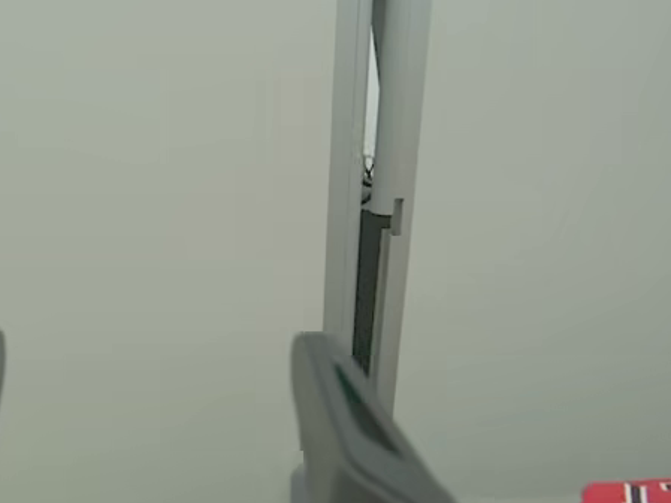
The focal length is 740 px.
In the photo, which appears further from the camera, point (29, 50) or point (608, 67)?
point (608, 67)

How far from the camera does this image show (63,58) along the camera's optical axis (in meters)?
0.588

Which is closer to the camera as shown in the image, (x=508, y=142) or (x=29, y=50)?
(x=29, y=50)

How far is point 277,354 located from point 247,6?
31.1cm

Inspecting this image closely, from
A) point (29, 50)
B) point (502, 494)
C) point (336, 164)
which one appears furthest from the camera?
point (502, 494)

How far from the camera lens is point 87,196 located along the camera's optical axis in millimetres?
619

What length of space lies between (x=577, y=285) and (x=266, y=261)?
0.300m

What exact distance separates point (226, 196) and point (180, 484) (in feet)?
0.965

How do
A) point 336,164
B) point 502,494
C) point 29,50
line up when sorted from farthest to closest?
point 502,494 → point 336,164 → point 29,50

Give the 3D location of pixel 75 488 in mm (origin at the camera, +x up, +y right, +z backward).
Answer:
(-236, -254, -678)

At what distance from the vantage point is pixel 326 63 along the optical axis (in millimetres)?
652

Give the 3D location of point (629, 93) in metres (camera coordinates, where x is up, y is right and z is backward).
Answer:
(0.136, 0.250, -0.728)

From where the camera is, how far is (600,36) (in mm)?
708

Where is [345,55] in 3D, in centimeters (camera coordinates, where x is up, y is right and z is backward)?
(16.5, 0.5, -65.5)

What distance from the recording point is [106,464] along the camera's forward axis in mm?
681

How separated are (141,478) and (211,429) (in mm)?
88

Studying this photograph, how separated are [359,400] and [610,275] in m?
0.720

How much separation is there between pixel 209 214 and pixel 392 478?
586mm

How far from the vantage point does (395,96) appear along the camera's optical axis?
2.227ft

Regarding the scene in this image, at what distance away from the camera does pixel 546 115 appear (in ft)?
2.345

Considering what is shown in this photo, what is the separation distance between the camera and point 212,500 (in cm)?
72.3

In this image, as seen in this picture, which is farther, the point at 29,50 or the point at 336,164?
the point at 336,164

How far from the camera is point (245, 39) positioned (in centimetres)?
62.8
